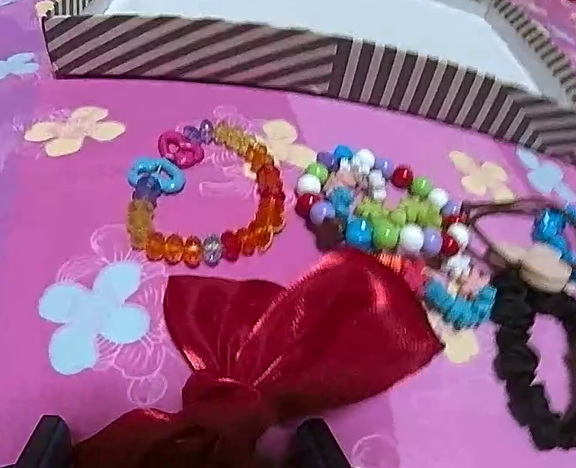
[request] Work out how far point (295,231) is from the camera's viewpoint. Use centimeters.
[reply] ~17.6 centimeters
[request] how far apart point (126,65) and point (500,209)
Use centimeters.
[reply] ~19.4 centimeters
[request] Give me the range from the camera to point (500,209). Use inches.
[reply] ~8.2 inches
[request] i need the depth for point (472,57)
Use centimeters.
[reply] ~32.6 centimeters
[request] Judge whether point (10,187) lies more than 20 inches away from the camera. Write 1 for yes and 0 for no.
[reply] 0
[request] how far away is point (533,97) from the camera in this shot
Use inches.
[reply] ~8.9 inches
